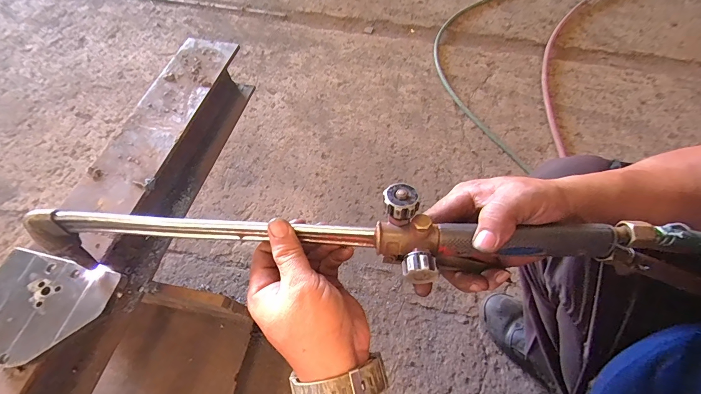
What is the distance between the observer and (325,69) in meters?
1.10

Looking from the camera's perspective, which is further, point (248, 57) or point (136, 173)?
point (248, 57)

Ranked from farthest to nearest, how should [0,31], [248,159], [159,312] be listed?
[0,31] → [248,159] → [159,312]

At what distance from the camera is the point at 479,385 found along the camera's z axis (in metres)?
0.65

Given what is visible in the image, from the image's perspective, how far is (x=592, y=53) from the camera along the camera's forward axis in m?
1.00

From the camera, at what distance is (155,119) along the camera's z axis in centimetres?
47.5

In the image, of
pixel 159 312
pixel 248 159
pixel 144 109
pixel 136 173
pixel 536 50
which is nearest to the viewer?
pixel 136 173

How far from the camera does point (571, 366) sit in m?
0.43

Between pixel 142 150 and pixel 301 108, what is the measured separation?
24.64 inches

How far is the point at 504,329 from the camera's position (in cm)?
65.4

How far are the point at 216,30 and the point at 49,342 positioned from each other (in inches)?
47.02

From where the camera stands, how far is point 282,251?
0.25 meters

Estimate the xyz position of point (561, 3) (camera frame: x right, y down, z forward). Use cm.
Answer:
(69.7, -64.1, 105.1)

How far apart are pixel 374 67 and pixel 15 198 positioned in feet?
3.64

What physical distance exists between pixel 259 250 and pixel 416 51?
105.0 cm

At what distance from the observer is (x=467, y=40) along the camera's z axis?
1.09m

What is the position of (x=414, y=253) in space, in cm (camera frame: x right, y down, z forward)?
(4.8, 4.3, 24.2)

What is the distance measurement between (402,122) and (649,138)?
2.179ft

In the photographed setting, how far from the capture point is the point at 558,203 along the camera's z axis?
0.24m

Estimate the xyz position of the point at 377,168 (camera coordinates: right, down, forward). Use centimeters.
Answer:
(7.7, -8.1, 89.6)

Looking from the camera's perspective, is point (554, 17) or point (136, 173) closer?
point (136, 173)

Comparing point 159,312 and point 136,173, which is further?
point 159,312

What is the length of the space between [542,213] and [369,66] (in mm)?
972
